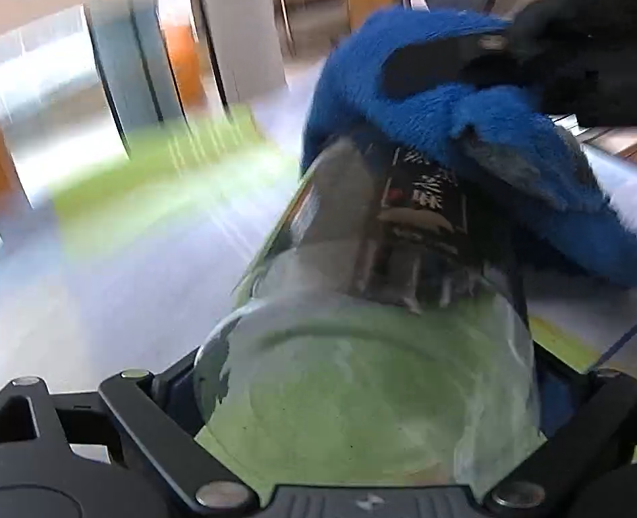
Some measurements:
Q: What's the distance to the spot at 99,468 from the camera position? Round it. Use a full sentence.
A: Seen from the camera, the spot at 99,468 lies at a depth of 0.07 m.
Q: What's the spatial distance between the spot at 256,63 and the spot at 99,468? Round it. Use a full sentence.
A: Measured in 3D, the distance from the spot at 256,63 to the spot at 99,468 is 0.69 m.
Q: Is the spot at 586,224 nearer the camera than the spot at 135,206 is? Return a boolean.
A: True
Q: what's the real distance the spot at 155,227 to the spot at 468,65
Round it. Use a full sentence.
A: The actual distance between the spot at 155,227 and the spot at 468,65 is close to 0.21 m.
